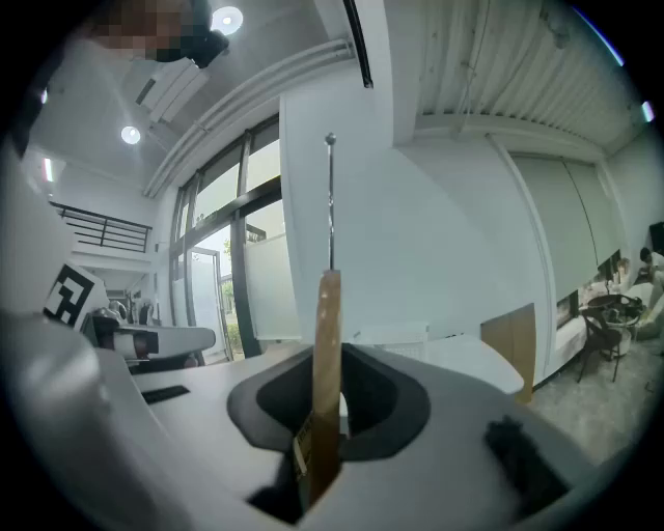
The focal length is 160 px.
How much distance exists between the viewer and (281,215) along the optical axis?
1.903 metres

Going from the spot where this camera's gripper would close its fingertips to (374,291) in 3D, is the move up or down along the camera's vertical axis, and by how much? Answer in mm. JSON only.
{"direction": "down", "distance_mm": 139}

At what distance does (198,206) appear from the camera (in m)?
2.656

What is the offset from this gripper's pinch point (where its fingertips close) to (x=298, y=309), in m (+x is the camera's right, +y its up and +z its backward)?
(-0.292, -0.322, -1.214)

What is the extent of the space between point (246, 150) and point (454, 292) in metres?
3.596

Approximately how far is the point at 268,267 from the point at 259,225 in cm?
66.1

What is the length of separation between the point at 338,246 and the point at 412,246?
22.60 inches

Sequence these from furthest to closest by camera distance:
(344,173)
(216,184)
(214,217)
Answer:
(216,184), (214,217), (344,173)

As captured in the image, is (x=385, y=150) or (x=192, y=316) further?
(x=192, y=316)

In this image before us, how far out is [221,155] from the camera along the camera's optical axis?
8.507 feet

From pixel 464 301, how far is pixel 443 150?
51.80 inches

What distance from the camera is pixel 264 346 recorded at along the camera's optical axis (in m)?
1.825

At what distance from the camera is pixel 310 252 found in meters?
1.338

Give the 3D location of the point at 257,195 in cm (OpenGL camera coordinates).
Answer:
(-100.2, 95.4, -187.8)

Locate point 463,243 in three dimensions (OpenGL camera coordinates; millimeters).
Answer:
(985, 177, -976)

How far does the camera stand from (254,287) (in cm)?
191.5

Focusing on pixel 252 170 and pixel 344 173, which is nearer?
pixel 344 173

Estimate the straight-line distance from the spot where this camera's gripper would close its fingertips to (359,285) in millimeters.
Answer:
1112

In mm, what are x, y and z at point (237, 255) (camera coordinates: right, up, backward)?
(-1295, 149, -1930)

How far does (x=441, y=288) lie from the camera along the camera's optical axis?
1006 millimetres

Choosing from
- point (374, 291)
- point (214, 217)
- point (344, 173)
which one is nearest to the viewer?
point (374, 291)

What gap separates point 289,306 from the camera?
173.4 centimetres

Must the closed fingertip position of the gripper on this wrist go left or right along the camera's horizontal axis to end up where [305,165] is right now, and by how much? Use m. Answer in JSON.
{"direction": "left", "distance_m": 0.274}

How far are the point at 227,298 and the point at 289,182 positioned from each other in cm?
240.0

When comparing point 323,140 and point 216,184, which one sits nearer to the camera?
point 323,140

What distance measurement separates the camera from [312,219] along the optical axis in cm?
136.1

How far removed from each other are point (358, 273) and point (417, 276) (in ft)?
1.459
